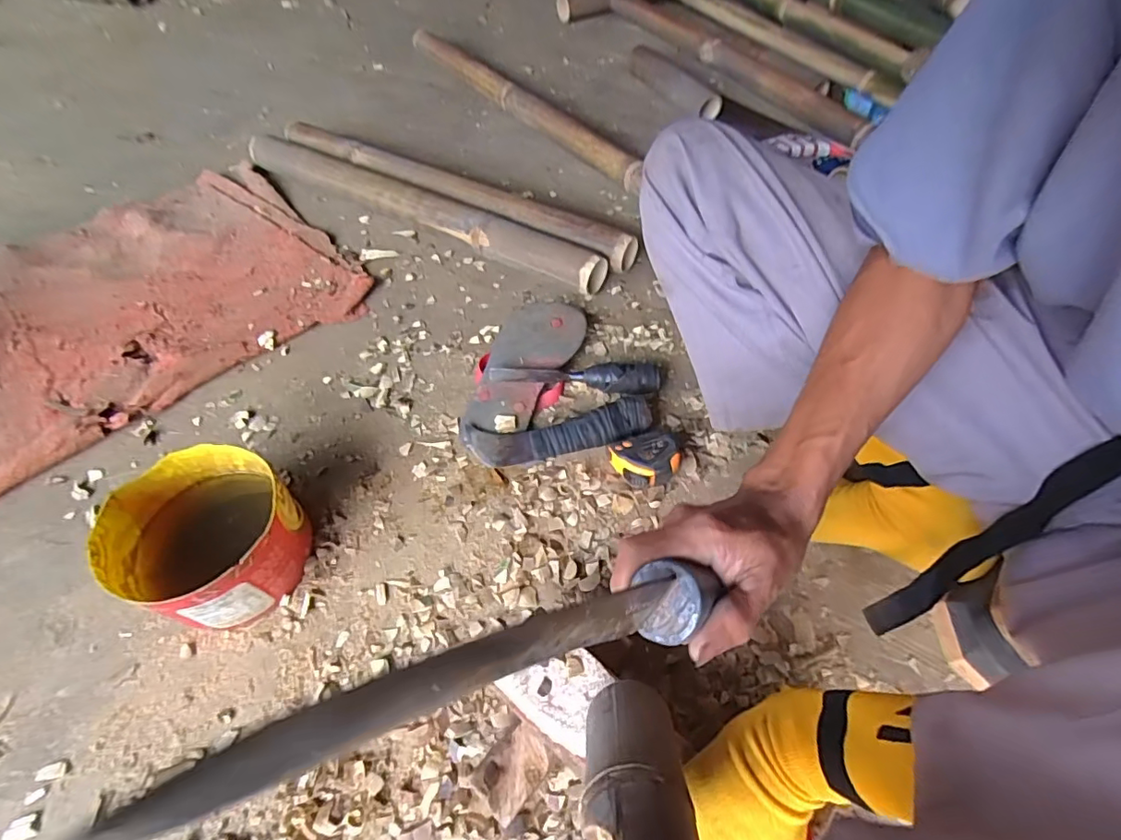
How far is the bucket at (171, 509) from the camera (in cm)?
51.2
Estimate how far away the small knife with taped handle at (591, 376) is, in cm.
64.9
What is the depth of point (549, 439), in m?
0.59
